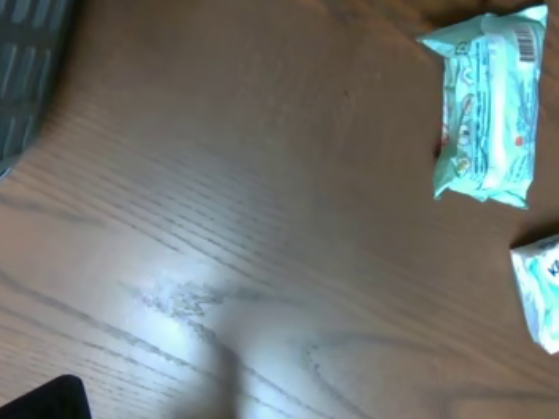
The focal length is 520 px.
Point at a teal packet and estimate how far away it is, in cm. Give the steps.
Location: (491, 46)
Endpoints: (468, 194), (485, 14)
Size in the image = sqrt((485 - 468)^2 + (194 - 14)^2) = 181 px
True size: about 10.8 cm
Distance from the camera = focal length * true size / size in the image = 520 * 10.8 / 181 = 31.0 cm
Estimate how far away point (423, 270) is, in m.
0.365
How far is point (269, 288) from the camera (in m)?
0.359
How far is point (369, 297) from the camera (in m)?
0.366
